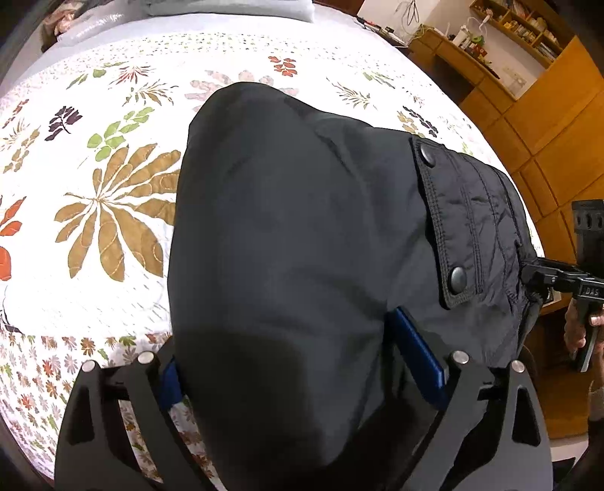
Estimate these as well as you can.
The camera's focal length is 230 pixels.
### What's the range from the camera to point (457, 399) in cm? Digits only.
4.8

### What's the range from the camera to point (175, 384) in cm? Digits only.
6.9

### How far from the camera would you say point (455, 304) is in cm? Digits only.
12.7

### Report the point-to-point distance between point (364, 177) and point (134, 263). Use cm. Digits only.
14.9

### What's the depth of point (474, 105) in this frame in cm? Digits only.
111.9

